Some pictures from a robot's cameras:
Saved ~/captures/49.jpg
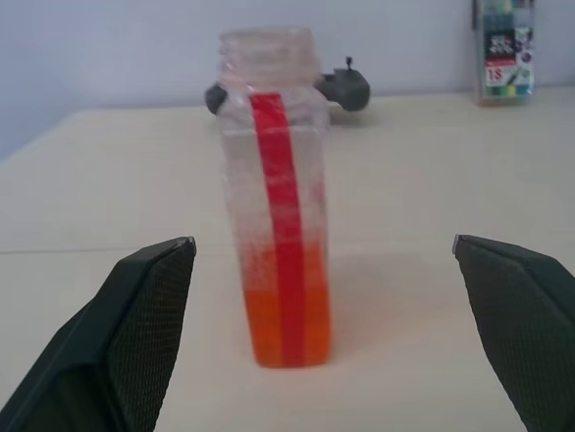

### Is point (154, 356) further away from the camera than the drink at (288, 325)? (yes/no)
No.

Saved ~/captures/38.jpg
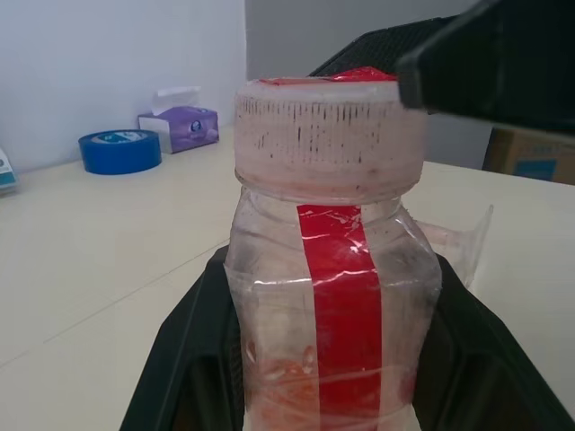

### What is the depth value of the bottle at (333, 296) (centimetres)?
About 5.7 centimetres.

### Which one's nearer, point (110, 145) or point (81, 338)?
Point (81, 338).

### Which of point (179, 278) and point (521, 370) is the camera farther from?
Point (179, 278), by depth.

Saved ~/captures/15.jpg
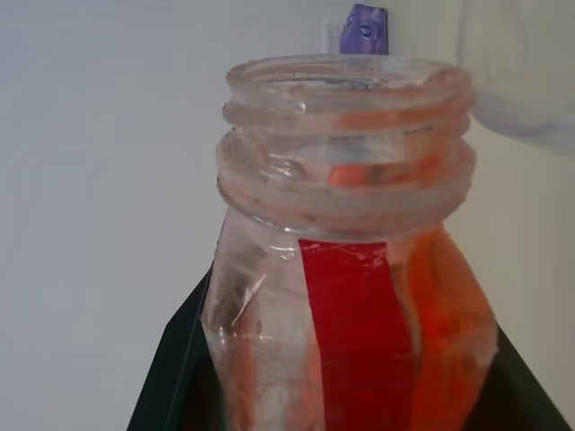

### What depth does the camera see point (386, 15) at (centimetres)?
60.2 centimetres, roughly.

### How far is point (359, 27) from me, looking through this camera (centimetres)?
About 57.7 centimetres from the camera.

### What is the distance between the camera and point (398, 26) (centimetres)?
Close to 54.4 centimetres.

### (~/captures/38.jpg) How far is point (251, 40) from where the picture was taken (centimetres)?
Approximately 81.1 centimetres.

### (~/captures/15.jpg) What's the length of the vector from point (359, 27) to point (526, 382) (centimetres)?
approx 61.9 centimetres

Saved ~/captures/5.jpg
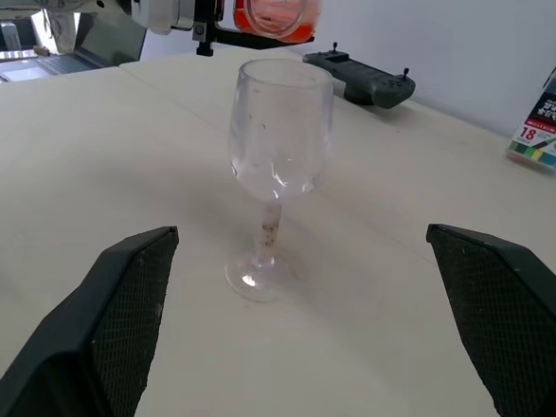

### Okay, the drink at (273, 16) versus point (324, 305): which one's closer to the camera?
The drink at (273, 16), I think.

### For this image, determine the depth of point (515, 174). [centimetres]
52.9 centimetres.

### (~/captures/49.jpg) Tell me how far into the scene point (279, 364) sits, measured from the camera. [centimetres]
Around 20.1 centimetres.

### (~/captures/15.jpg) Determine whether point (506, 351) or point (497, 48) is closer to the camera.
Pretty sure it's point (506, 351).

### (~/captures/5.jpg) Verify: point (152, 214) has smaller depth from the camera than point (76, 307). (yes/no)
No.

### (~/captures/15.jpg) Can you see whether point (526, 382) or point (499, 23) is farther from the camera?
The more distant is point (499, 23).

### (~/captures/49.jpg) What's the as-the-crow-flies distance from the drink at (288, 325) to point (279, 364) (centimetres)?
It's about 2.6 centimetres.

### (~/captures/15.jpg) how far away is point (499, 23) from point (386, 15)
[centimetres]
I get 33.5 centimetres.

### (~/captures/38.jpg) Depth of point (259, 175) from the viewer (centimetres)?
6.2 centimetres from the camera.

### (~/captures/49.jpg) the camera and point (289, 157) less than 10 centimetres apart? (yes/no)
No.

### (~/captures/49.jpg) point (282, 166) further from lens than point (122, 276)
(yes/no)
Yes.

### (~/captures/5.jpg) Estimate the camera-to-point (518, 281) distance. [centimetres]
7.0 centimetres.

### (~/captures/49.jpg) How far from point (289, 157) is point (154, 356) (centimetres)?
My estimate is 10.5 centimetres.

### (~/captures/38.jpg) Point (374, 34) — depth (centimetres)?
Estimated at 8.4 centimetres.

